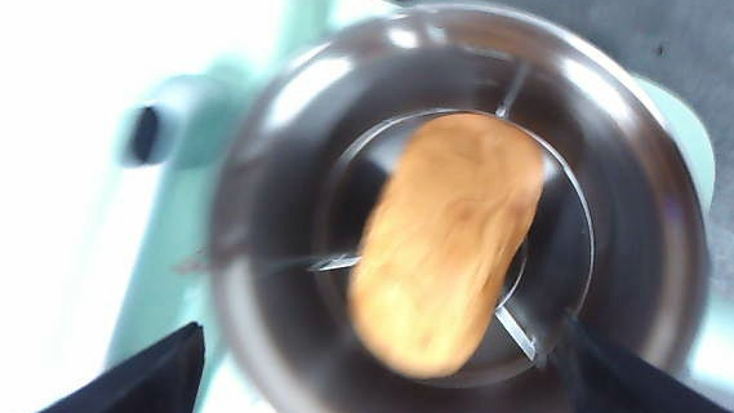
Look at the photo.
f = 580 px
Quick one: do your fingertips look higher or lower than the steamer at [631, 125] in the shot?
lower

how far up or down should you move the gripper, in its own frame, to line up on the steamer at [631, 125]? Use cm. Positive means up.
3.4

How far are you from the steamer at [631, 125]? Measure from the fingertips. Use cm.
9.1

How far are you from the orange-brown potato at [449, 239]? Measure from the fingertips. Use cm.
7.4

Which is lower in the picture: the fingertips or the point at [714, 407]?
the point at [714, 407]

